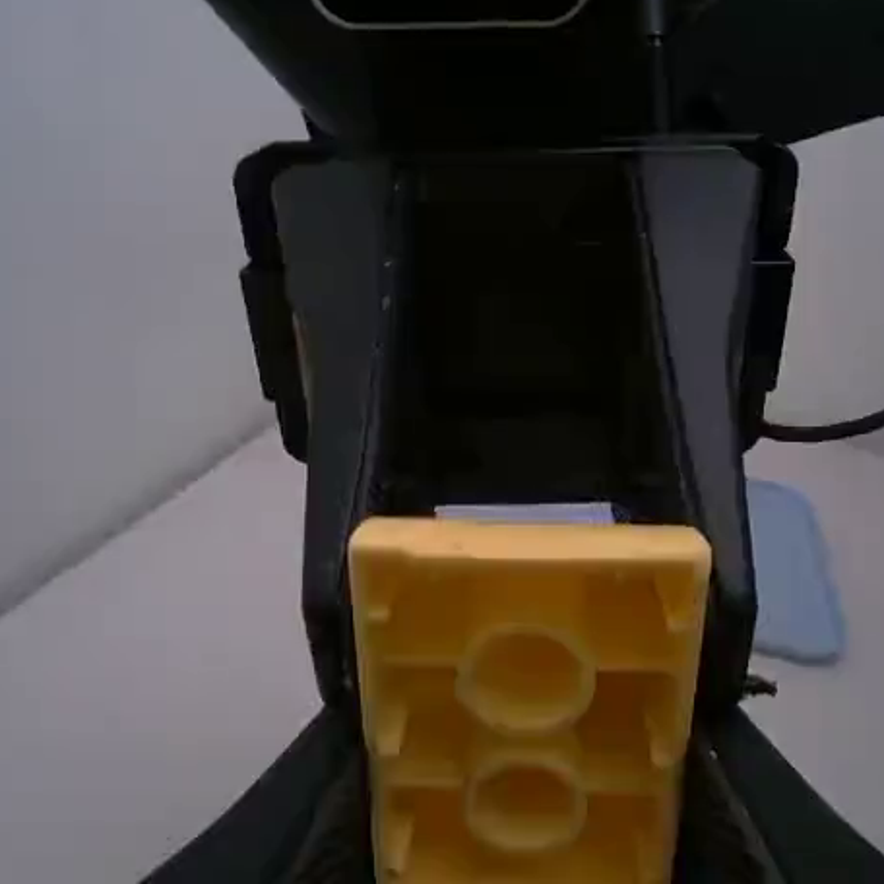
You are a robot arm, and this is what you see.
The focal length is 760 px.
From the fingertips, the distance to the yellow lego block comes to 2.5 cm.
